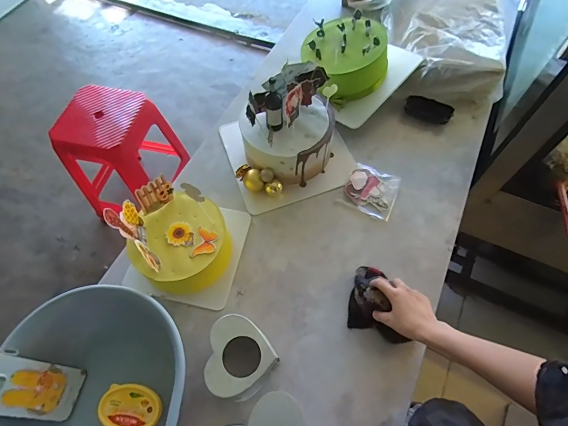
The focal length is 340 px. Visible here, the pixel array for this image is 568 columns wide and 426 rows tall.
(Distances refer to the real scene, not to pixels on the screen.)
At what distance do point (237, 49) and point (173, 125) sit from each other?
59.4 cm

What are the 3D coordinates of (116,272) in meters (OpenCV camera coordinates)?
(-0.325, 0.116, 0.657)

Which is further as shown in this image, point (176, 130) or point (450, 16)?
point (176, 130)

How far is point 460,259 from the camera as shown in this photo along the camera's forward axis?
121.5cm

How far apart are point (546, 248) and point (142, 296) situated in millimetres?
951

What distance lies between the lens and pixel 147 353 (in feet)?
1.86

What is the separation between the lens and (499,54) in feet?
2.65

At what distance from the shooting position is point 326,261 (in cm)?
67.2

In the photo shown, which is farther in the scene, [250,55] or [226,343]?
[250,55]

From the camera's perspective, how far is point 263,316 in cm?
62.4

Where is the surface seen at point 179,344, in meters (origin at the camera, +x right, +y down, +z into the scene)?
(-0.155, 0.194, 0.502)

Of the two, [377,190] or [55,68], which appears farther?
[55,68]

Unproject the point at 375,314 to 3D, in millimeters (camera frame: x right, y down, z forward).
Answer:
(152, 170, 573)

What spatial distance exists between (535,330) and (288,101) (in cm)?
117.6

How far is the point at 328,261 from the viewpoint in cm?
67.2

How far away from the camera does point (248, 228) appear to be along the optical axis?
2.299ft

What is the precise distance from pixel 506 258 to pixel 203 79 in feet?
5.38

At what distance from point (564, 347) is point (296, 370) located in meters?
1.08

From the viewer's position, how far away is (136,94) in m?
1.17

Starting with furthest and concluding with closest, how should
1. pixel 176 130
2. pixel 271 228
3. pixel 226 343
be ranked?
pixel 176 130
pixel 271 228
pixel 226 343

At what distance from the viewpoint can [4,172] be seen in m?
1.61

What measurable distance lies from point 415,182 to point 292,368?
461 mm

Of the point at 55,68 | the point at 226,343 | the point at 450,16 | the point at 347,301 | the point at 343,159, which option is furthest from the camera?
the point at 55,68
